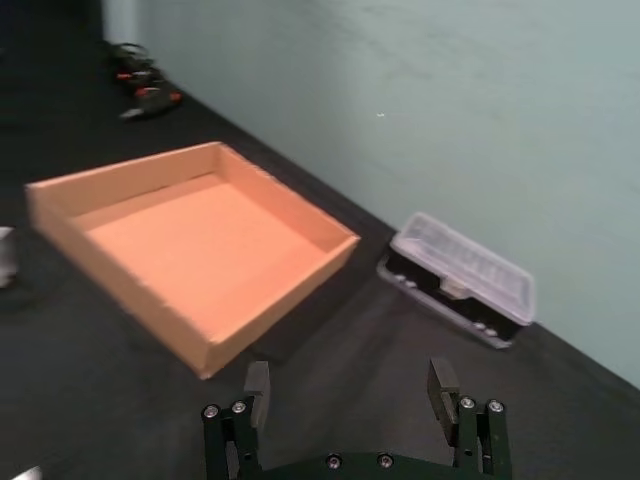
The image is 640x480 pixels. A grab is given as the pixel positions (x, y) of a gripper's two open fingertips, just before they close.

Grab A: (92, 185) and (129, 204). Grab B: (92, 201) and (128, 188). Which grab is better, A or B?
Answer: A

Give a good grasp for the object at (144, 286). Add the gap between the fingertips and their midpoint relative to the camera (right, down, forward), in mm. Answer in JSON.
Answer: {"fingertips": [[266, 284], [317, 320]], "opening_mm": 55, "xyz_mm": [-24, 53, 343]}

